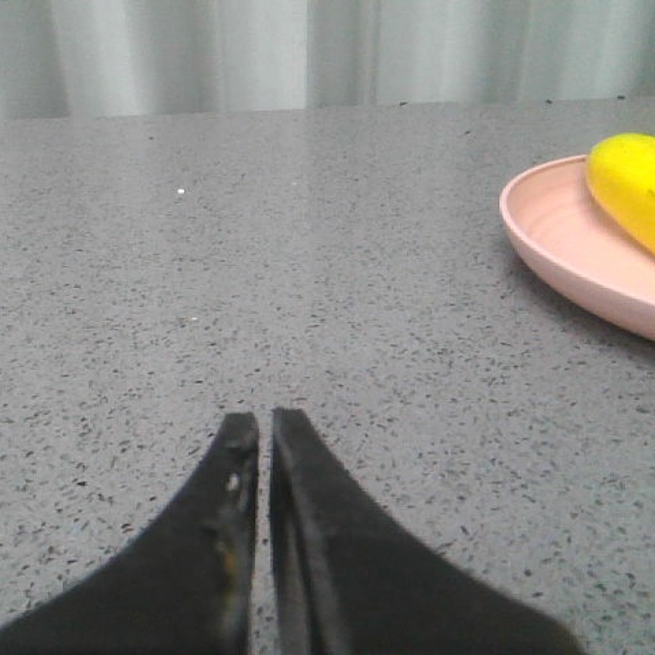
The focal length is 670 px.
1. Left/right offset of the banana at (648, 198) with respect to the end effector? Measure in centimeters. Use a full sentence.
The lateral offset of the banana at (648, 198) from the gripper fingertips is 17.0 centimeters right.
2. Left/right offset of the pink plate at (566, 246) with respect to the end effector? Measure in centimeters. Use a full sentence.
The lateral offset of the pink plate at (566, 246) from the gripper fingertips is 14.7 centimeters right.
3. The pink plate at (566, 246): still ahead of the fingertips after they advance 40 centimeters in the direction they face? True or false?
false
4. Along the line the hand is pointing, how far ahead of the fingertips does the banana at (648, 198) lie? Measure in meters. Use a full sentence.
Depth-wise, along the approach, the banana at (648, 198) lies in front of the fingers by 0.188 meters.
